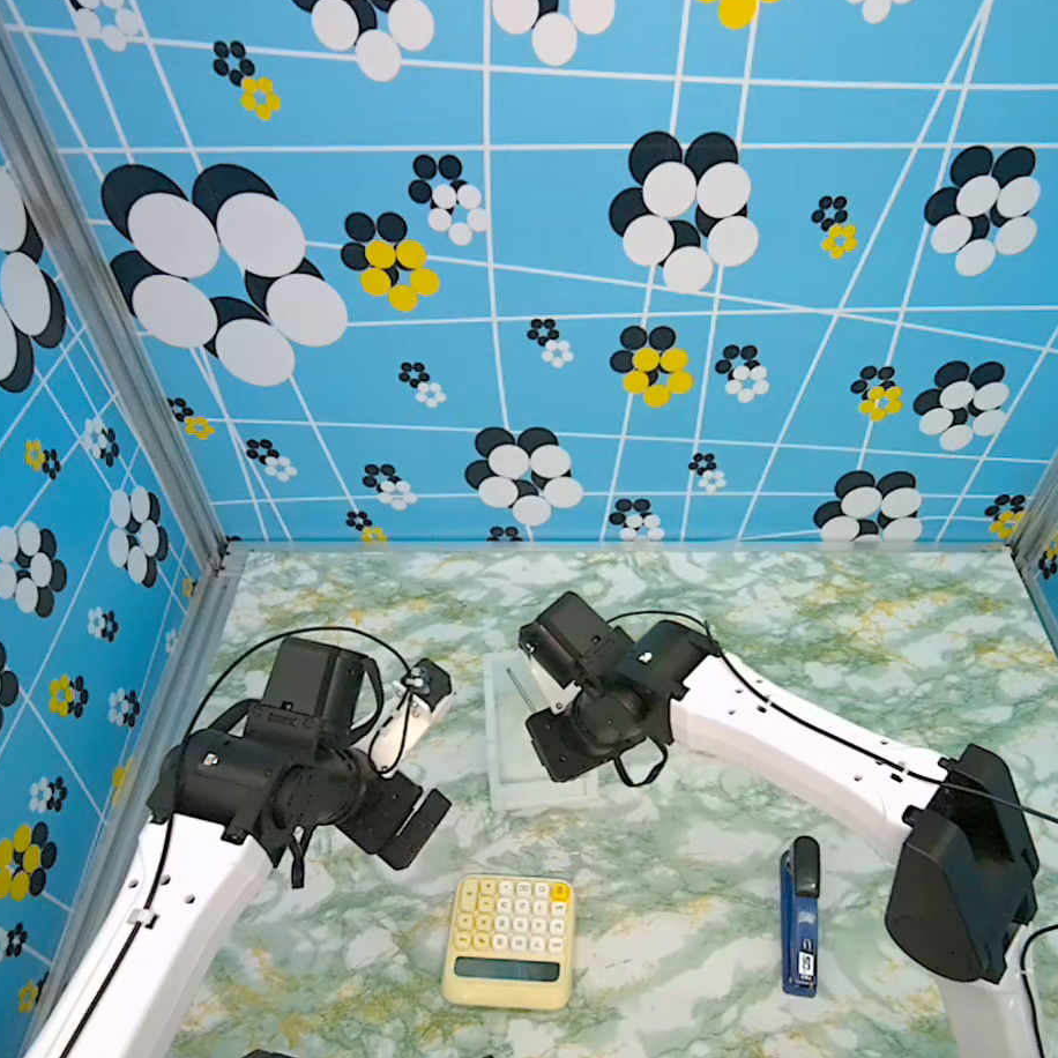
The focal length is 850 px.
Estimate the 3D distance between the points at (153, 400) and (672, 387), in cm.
64.7
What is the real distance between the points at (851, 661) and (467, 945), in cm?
59.4
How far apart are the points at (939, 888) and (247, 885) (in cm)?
39.9
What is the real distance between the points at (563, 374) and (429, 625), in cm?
36.8
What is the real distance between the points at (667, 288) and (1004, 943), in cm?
74.8
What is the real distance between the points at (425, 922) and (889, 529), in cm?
84.3
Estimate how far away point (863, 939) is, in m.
0.874
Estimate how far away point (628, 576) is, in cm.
119.8
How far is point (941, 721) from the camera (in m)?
1.040
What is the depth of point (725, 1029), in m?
0.821
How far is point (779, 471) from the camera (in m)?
1.169
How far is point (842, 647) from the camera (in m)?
1.111
